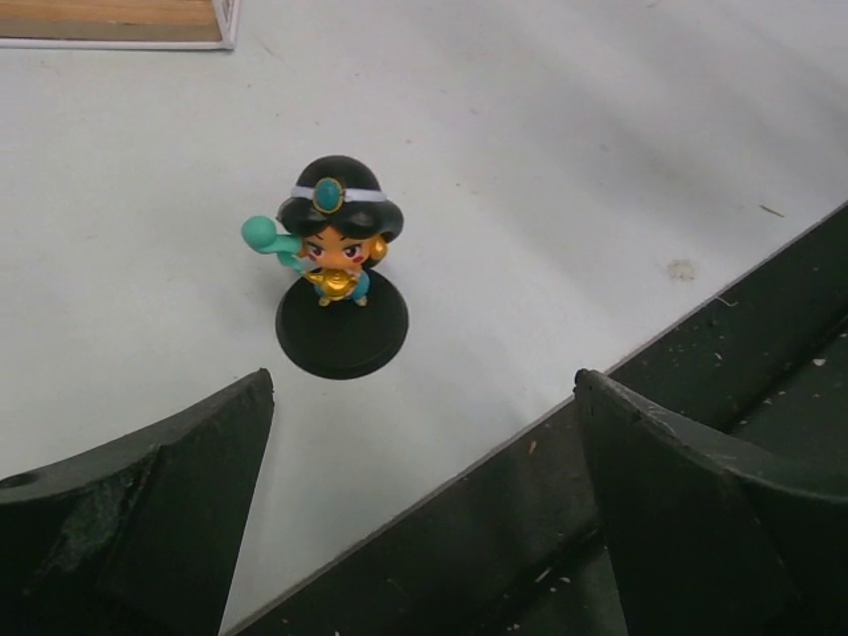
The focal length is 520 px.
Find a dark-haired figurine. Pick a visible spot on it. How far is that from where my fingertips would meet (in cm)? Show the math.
Where the fingertips would meet: at (422, 383), depth: about 14.9 cm
Dark-haired figurine: at (342, 224), depth: about 14.3 cm
Forward = object depth - fingertip depth = 14.3 - 14.9 = -0.6 cm
Right of the fingertips: about -2.2 cm
Down from the fingertips: about -4.5 cm
Straight-line distance = sqrt(forward^2 + right^2 + down^2) = sqrt((-0.6)^2 + (-2.2)^2 + (-4.5)^2) = 5.0 cm
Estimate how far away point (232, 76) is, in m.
0.246
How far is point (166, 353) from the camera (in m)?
0.173
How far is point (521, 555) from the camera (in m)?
0.159
